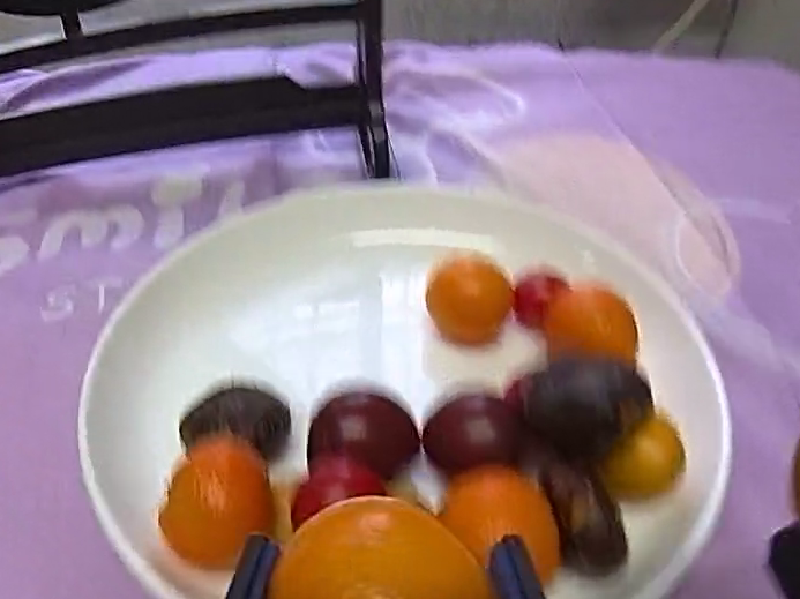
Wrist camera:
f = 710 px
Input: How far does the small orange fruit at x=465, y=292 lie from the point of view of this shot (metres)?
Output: The camera is 0.299 m from the small orange fruit at x=465, y=292.
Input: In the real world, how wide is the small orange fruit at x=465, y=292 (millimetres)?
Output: 37 mm or so.
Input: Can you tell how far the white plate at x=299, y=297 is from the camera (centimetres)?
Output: About 33.4 cm from the camera.
